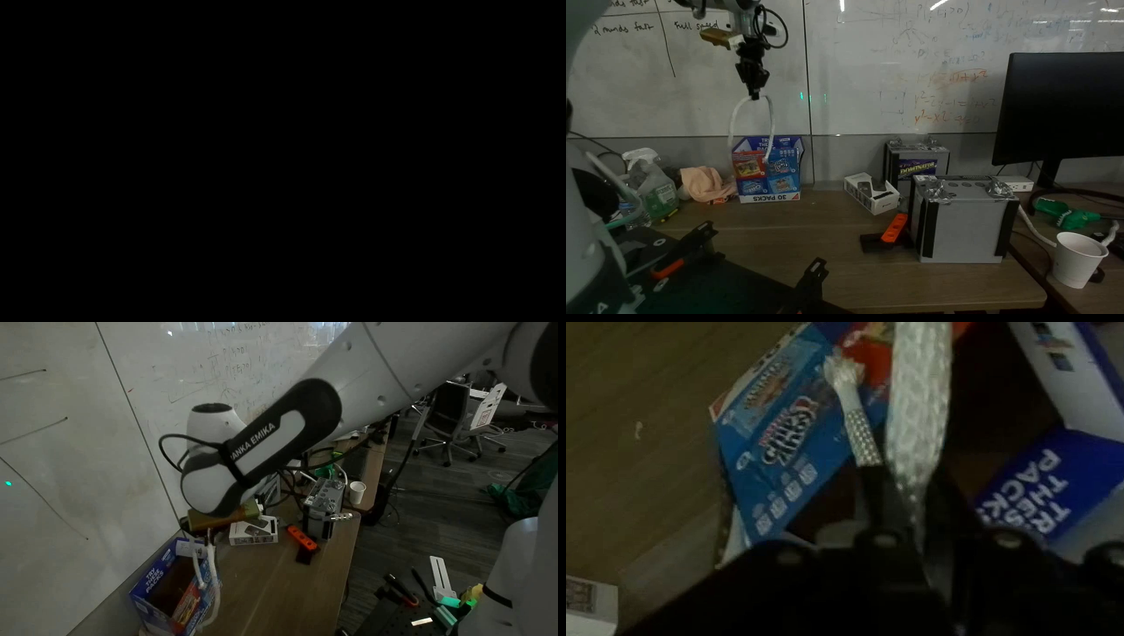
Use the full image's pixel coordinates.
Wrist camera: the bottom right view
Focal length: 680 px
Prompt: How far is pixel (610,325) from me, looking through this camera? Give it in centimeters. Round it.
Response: 54 centimeters

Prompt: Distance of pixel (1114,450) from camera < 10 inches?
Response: no

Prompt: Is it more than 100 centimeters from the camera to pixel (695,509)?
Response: no

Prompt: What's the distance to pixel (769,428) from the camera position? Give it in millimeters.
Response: 482 millimeters

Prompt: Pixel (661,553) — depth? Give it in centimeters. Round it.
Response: 66 centimeters

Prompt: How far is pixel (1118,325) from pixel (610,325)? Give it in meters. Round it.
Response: 0.46 meters

